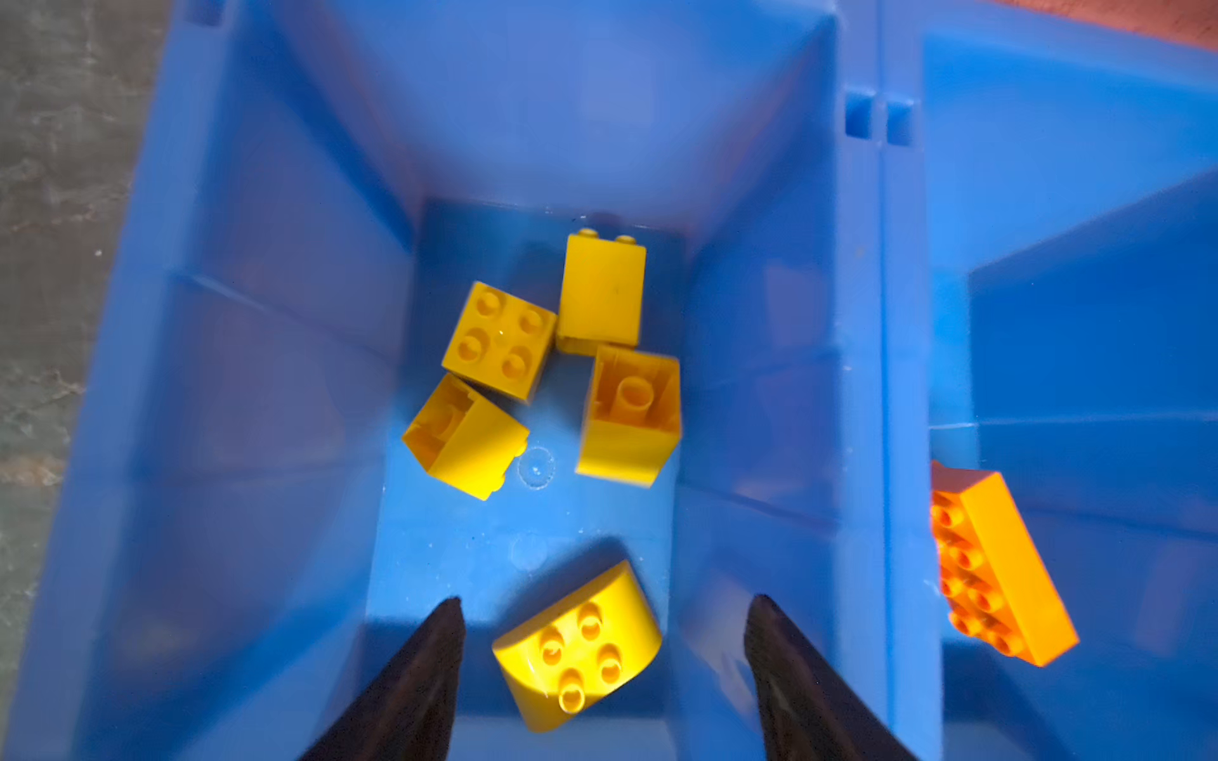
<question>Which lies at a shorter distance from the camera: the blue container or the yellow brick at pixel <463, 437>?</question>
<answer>The blue container</answer>
